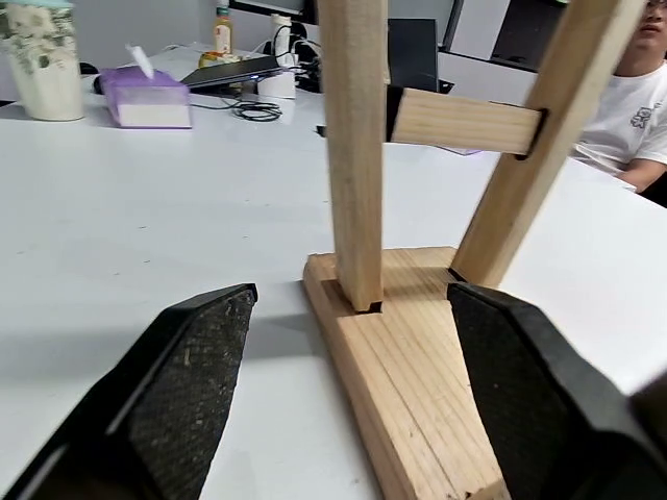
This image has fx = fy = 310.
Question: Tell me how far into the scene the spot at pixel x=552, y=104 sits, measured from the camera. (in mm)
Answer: Roughly 162mm

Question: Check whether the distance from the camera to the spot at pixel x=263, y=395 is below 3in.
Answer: Nope

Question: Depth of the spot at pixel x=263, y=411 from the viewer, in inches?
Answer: Roughly 6.1in

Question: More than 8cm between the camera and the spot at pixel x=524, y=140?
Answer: Yep

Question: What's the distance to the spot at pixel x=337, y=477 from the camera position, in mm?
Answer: Roughly 139mm

